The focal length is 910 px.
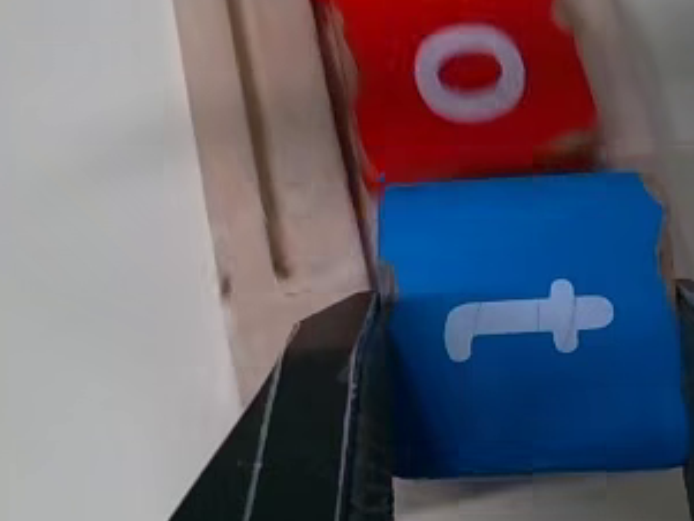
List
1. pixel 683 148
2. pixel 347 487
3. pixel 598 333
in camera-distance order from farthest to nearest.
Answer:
pixel 683 148 > pixel 598 333 > pixel 347 487

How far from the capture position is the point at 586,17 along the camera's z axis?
0.142m

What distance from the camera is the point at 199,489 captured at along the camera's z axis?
0.069 metres

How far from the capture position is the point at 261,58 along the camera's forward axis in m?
0.143

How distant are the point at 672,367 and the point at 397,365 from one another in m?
0.028

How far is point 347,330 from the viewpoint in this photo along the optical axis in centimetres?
8.7

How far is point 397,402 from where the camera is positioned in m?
0.093

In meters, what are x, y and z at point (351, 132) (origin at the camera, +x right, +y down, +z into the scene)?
(0.001, -0.018, 0.129)

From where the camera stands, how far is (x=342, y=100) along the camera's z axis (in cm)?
13.6

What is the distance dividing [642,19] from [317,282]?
0.223 ft

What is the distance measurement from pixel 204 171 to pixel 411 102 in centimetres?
3.6

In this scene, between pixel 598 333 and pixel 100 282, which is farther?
pixel 100 282

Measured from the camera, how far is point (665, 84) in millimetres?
140

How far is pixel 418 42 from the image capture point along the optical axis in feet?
0.415

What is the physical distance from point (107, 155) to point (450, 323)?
7.4 cm

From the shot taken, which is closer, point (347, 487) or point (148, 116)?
point (347, 487)

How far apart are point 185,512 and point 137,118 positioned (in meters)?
0.091

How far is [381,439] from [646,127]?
0.079m

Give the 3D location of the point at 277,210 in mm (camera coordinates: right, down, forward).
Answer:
(-10, -7, 137)

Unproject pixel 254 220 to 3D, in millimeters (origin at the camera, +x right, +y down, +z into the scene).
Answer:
(-13, -6, 137)

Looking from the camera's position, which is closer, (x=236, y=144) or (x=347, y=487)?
(x=347, y=487)

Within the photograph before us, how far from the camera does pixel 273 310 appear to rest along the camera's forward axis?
13.3 cm

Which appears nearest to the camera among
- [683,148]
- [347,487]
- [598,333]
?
[347,487]
